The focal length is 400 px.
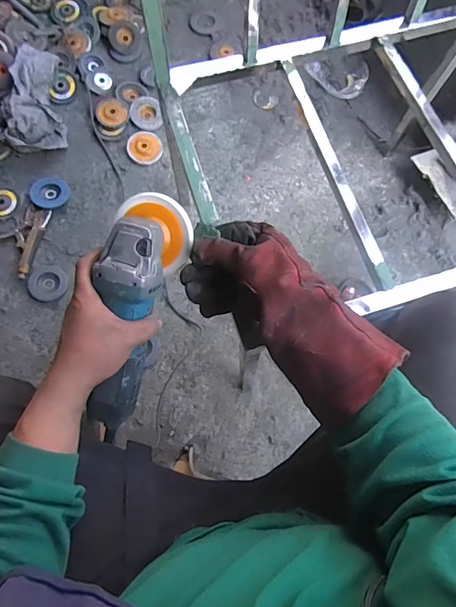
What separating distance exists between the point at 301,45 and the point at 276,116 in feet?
1.596

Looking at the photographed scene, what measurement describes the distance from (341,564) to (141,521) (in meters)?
0.208

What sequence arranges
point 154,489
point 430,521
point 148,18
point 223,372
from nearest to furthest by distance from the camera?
point 430,521, point 154,489, point 148,18, point 223,372

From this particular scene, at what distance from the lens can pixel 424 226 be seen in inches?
43.02

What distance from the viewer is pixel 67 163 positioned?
109.5cm

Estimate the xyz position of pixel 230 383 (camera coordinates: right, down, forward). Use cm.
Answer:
(0.6, 19.1, 96.9)

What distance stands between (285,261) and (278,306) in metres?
0.048

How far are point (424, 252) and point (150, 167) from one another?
0.776 metres

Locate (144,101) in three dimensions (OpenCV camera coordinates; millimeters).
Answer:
(-238, -573, 1145)

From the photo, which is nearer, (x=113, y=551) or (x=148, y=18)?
(x=113, y=551)

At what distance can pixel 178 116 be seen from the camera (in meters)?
0.622

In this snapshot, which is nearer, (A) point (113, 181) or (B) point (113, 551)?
(B) point (113, 551)

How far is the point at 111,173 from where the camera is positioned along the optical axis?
1095 mm

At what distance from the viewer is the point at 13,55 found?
3.531ft

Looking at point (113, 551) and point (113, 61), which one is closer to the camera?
point (113, 551)

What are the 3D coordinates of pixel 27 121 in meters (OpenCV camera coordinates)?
(-0.510, -0.464, 1.031)

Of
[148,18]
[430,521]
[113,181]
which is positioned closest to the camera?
[430,521]

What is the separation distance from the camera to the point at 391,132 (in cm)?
114.7

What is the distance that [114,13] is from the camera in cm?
119.2

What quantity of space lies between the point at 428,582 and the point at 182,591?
0.594 feet

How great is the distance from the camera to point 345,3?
62.2cm

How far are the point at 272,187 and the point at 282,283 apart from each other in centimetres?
78.5

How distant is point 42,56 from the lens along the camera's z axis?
1079 mm
